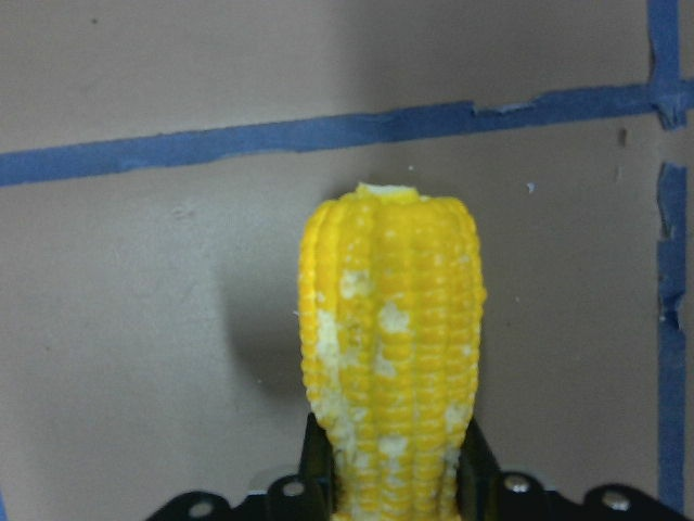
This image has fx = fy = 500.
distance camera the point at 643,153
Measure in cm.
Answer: 16.2 cm.
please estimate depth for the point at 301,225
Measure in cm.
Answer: 16.2 cm.
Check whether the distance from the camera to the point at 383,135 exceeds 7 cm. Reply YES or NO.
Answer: YES.
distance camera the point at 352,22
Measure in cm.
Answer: 15.2 cm.
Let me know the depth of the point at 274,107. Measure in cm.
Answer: 15.5 cm.
